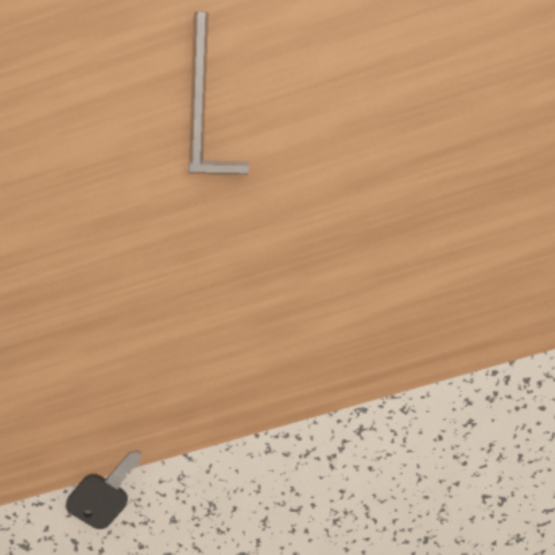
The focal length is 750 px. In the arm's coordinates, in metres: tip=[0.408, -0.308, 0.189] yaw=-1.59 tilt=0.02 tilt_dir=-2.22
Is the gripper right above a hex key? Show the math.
Hex key: pixel (198, 108)
Going straight down, the gripper lands at: (192, 131)
Gap right in the picture ≈ 0.002 m
Gap up in the picture ≈ 0.009 m
Picture right, in the arm's axes = (cos(yaw), sin(yaw)) = (cos(-1.59), sin(-1.59)) = (-0.019, -1.000)
Picture up, in the arm's axes = (-sin(yaw), cos(yaw)) = (1.000, -0.019)
Move = gap right · picture right + gap up · picture up = 0.002 · (-0.019, -1.000) + 0.009 · (1.000, -0.019) = (0.009, -0.002) m
Goal = tip + move = (0.408, -0.308) + (0.009, -0.002) = (0.417, -0.310) m
Distance to move = √(0.009² + (-0.002)²) = 0.009 m
Lined up (within 0.02 m)? 0.009 < 0.02, so yes
